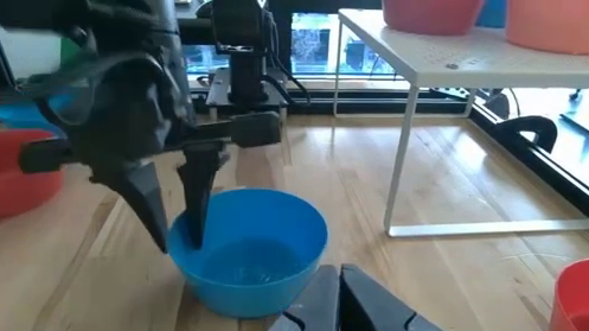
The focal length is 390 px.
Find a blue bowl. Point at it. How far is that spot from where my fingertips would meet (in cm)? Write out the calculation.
Where the fingertips would meet: pixel (342, 280), depth ≈ 10.9 cm
Blue bowl: pixel (248, 272), depth ≈ 31.1 cm
Forward = object depth - fingertip depth = 31.1 - 10.9 = 20.2 cm
Right of the fingertips ≈ -5.6 cm
Down from the fingertips ≈ 2.8 cm
Straight-line distance = sqrt(forward^2 + right^2 + down^2) = sqrt(20.2^2 + (-5.6)^2 + 2.8^2) = 21.1 cm
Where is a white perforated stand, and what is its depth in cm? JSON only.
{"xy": [469, 61], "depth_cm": 30.7}
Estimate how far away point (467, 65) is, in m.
0.292
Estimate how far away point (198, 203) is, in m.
0.286
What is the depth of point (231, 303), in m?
0.260
